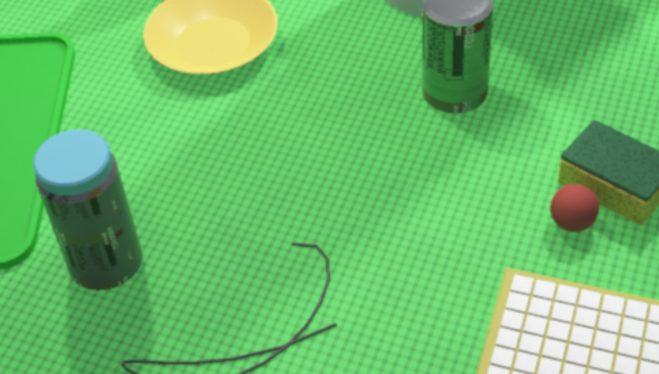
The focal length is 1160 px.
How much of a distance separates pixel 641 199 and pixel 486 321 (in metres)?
0.177

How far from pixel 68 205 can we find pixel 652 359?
48.8 cm

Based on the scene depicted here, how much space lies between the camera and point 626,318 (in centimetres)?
96.6

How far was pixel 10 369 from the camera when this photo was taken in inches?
38.82

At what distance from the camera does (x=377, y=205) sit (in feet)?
3.558

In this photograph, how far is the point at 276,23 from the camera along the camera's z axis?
1.226m

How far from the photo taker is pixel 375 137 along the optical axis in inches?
44.99

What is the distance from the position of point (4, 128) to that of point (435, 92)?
1.444ft

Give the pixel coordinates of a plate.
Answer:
(210, 29)

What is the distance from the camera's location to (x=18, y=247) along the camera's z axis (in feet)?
3.514

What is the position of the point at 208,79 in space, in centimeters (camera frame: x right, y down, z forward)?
(-12.7, -11.2, 121.1)

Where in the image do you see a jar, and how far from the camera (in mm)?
[88, 209], 948 mm

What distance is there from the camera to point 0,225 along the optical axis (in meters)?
1.090

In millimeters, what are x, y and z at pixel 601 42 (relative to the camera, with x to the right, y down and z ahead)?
(281, -149, 1213)

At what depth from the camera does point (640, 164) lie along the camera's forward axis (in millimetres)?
1047
